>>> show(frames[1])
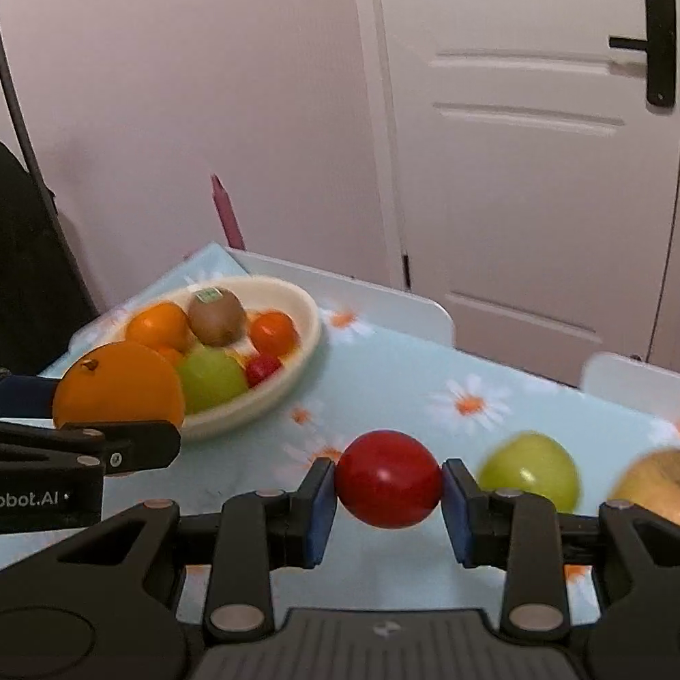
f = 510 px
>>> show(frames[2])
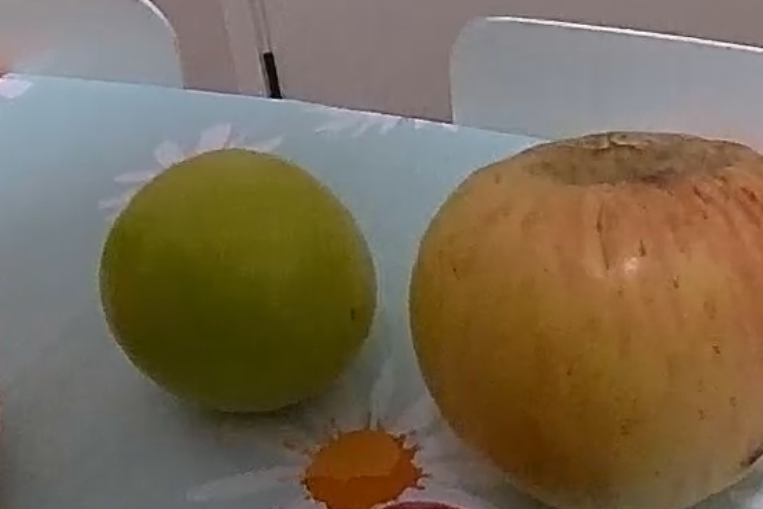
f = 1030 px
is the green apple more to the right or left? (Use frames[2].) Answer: Left.
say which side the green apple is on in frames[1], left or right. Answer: Right.
